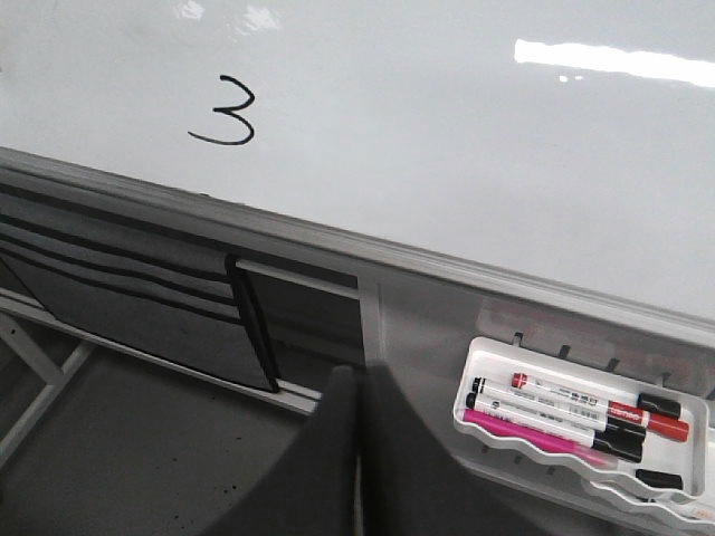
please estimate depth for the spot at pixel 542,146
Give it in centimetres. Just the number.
35.1

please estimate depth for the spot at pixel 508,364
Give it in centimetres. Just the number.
49.2

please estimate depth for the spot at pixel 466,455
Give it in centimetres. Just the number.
70.3

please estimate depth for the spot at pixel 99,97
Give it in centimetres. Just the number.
45.2

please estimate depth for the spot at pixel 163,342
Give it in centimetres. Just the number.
76.0

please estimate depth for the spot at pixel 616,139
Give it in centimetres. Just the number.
33.6

